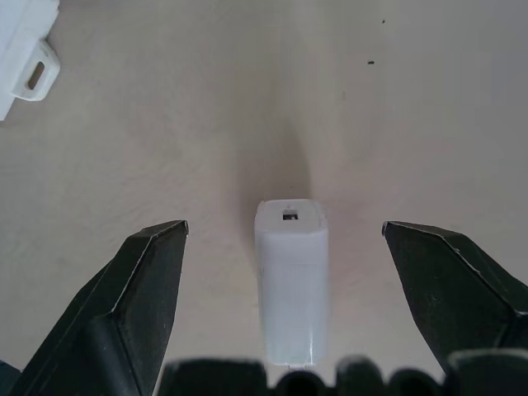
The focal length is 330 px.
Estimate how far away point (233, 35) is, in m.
0.114
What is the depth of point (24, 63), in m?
0.107
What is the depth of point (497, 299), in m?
0.061
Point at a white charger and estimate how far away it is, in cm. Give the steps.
Pixel: (290, 276)
Opposite edges: (258, 283), (327, 283)
Size in pixels = 327 - 258 = 69 px
Real size ~ 2.2 cm
Depth = focal length * real size / size in pixels = 330 * 2.2 / 69 = 10.5 cm
